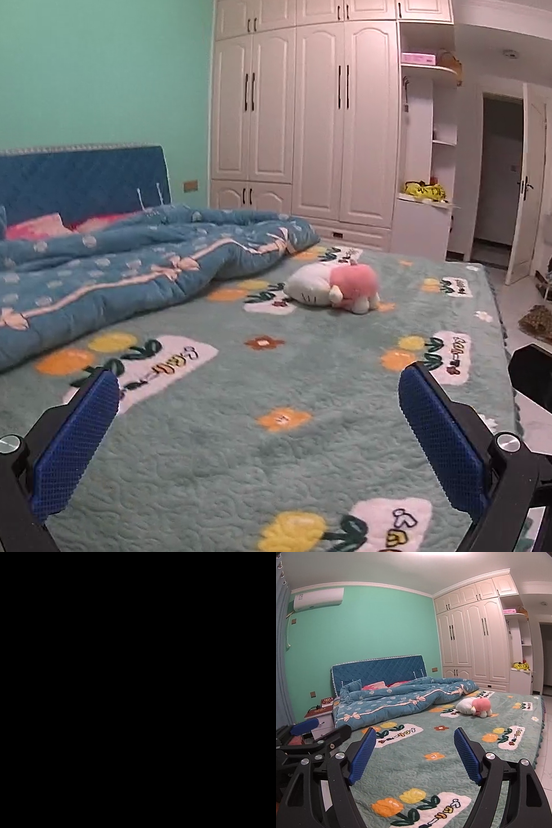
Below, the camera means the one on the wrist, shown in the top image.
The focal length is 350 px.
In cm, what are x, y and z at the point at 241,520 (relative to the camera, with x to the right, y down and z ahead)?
(-3.8, 30.0, 34.7)

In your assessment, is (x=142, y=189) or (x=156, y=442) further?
(x=142, y=189)

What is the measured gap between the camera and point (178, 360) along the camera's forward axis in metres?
0.702

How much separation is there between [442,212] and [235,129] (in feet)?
5.925

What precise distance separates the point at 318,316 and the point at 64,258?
875 millimetres

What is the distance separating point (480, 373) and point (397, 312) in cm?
34.4

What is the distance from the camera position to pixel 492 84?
2.938m

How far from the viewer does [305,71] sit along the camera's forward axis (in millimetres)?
2355

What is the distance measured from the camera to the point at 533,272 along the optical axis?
10.468 ft

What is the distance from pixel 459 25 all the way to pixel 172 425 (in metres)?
3.546

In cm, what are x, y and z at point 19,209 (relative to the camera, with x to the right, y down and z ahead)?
(-142.2, -37.5, 152.1)

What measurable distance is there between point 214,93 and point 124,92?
964 mm

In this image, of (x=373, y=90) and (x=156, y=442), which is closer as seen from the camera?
(x=156, y=442)

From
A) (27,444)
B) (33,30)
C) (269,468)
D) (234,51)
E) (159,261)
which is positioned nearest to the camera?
(27,444)

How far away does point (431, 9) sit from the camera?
1.752 meters

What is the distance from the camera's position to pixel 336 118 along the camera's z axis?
2363 millimetres

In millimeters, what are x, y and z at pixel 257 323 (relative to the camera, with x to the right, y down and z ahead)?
(-48, 125, 913)

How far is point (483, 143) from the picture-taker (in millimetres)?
4121

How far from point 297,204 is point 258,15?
1.726 m

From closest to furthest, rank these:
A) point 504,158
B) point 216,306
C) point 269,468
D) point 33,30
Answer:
point 269,468
point 216,306
point 33,30
point 504,158

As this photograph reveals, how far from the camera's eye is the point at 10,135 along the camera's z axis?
141.4 centimetres

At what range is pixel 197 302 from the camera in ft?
3.408

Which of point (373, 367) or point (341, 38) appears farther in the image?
point (341, 38)
